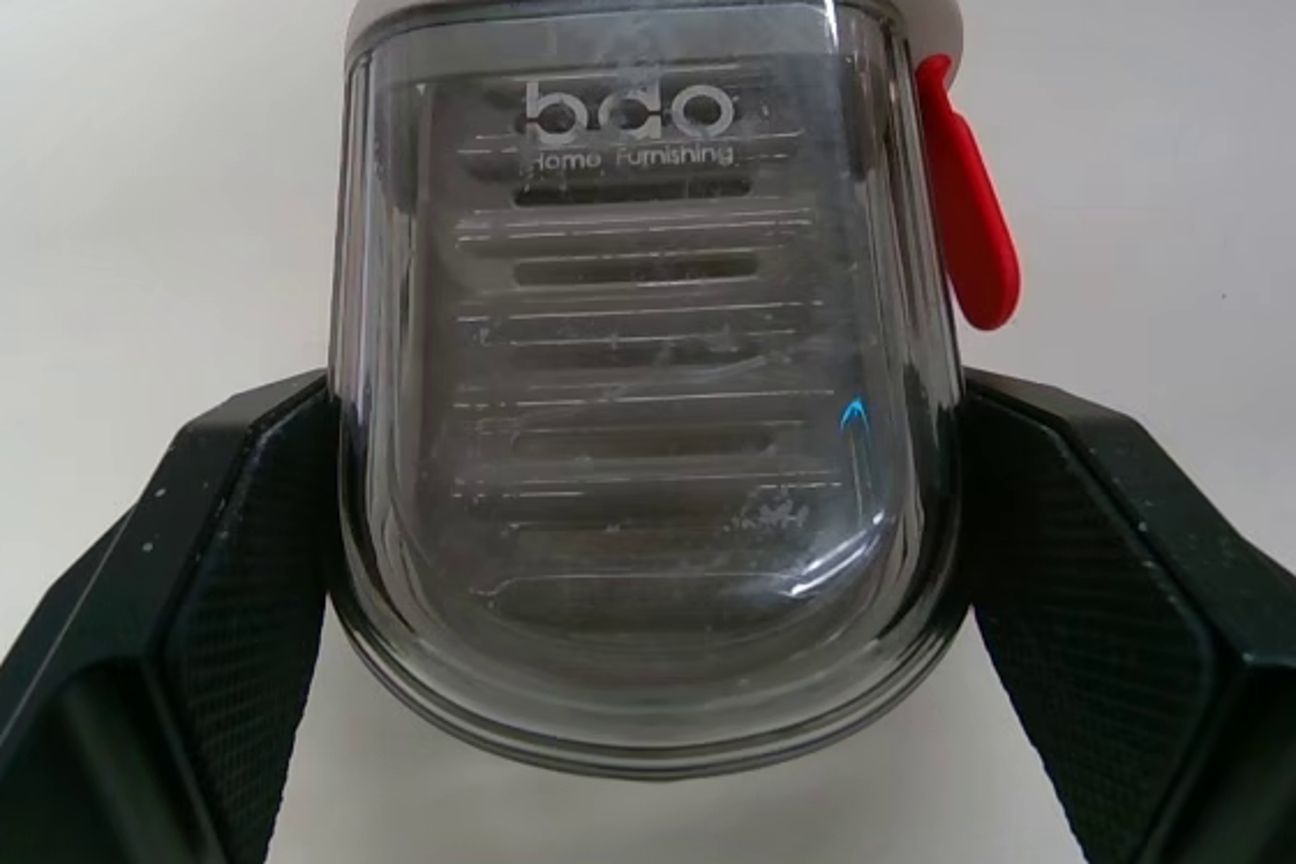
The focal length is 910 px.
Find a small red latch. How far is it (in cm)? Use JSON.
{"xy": [969, 218], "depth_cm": 10.2}
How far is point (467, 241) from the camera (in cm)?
9.4
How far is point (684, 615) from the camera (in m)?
0.082
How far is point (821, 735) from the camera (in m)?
0.084
